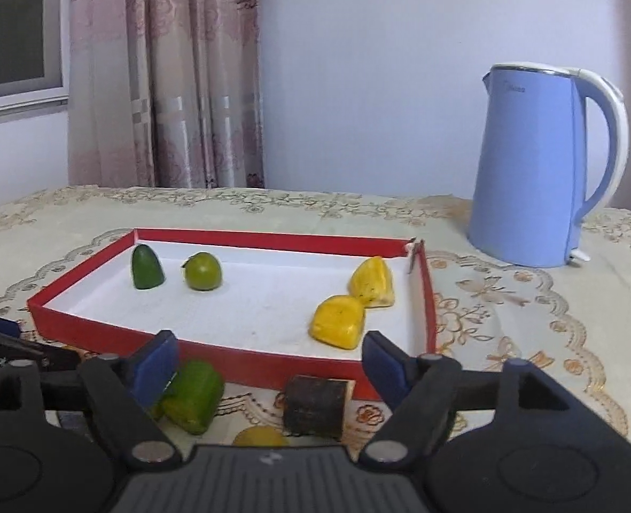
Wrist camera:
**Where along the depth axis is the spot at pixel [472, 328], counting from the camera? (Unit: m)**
0.311

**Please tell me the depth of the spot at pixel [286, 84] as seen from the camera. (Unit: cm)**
131.8

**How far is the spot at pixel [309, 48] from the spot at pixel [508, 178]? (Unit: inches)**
41.2

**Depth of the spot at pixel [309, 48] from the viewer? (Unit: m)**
1.231

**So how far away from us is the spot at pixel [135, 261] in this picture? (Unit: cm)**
35.8

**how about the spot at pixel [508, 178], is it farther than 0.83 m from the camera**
no

